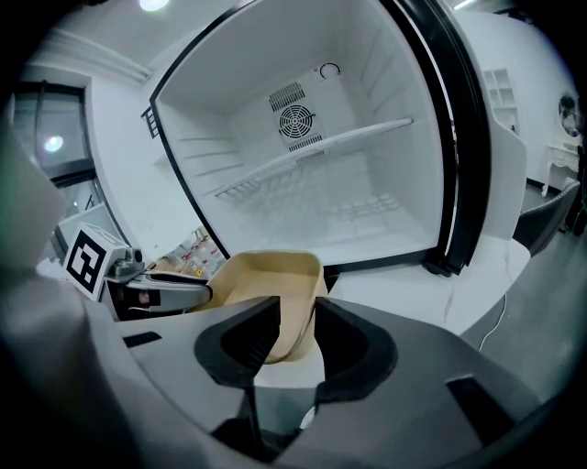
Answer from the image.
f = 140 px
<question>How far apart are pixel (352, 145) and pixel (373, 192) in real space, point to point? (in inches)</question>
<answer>5.2</answer>
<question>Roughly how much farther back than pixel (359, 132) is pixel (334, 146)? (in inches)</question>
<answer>6.1</answer>
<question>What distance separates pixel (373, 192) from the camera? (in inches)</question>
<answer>12.9</answer>
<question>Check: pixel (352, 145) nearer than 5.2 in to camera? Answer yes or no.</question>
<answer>no</answer>
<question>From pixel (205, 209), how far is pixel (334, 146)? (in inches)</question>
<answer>12.7</answer>
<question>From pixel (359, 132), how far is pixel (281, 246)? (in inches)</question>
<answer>10.3</answer>
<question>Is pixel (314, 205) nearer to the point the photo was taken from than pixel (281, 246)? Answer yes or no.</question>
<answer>no</answer>
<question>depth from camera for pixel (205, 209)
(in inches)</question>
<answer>9.5</answer>
